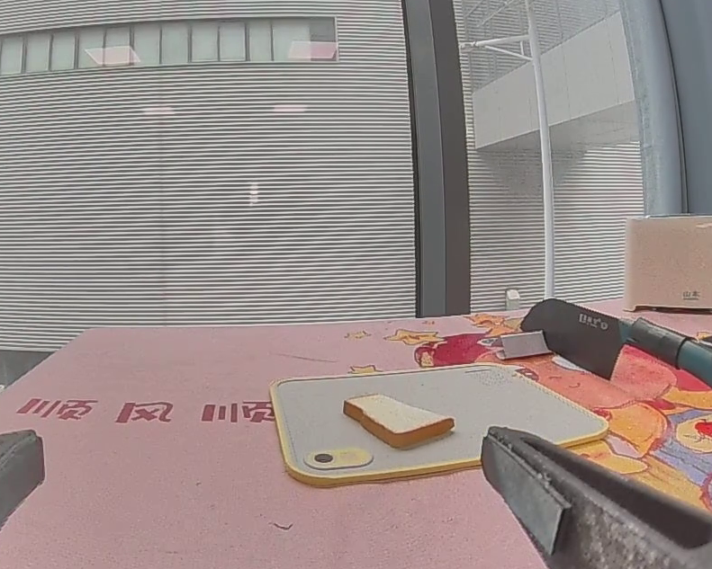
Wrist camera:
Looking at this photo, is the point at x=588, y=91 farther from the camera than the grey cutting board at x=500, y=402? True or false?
true
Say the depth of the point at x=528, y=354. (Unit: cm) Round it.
roughly 58 cm
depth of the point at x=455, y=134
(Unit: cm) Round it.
roughly 107 cm
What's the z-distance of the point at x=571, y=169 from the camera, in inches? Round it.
roughly 51 in
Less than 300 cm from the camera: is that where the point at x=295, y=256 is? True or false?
true
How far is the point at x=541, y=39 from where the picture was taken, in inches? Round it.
roughly 48 in
